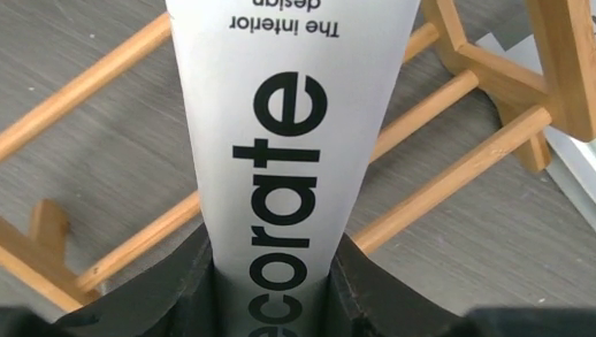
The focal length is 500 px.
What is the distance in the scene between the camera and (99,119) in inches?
16.95

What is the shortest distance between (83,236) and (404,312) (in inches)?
15.52

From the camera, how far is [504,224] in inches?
15.29

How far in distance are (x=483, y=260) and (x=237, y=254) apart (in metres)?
0.328

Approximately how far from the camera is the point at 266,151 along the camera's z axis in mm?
84

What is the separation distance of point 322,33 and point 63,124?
419mm

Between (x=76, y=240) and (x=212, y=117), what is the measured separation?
386 millimetres

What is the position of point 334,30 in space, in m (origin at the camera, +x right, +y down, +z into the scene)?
(0.005, -0.020, 0.072)

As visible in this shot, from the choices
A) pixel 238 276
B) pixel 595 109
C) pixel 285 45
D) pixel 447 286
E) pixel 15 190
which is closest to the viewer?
pixel 285 45

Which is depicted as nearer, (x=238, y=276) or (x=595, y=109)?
(x=238, y=276)

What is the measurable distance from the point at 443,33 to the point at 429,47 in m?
0.047

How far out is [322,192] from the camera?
9.2cm

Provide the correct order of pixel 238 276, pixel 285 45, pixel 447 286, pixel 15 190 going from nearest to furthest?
1. pixel 285 45
2. pixel 238 276
3. pixel 447 286
4. pixel 15 190

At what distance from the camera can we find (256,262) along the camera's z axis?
0.103 m

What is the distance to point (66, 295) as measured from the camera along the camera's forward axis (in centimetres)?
34.8

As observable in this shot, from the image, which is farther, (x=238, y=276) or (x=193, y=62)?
(x=238, y=276)

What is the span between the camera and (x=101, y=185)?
42.2 cm

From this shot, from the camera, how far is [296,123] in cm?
8.1

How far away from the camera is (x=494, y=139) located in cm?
30.9

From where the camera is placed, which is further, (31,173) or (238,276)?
(31,173)

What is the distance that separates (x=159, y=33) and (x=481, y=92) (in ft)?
0.835

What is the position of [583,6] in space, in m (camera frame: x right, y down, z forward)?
(0.132, -0.075, 0.233)

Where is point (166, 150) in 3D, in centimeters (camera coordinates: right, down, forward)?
(-11.3, -1.6, 42.1)
